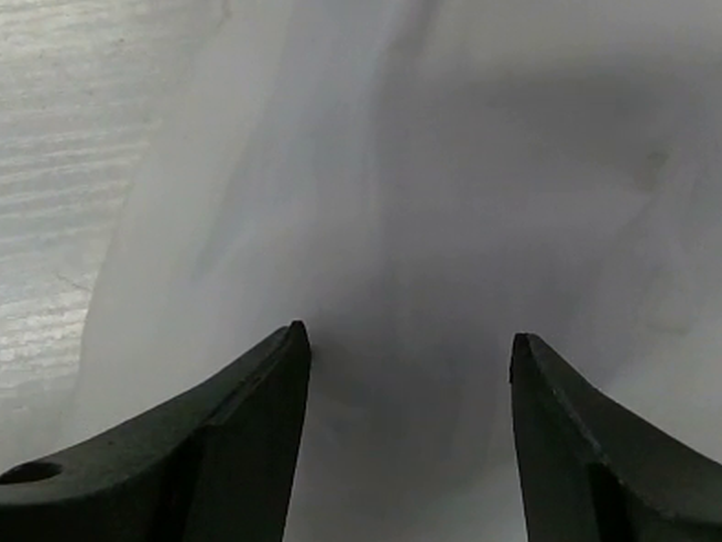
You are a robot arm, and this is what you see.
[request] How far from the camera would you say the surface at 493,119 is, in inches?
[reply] 7.3
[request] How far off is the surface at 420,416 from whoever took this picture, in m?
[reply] 0.203
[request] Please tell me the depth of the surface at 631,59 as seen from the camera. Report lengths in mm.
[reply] 188
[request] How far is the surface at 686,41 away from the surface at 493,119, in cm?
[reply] 6.0
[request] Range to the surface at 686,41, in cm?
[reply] 18.9
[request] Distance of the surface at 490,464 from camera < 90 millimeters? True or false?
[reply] False.
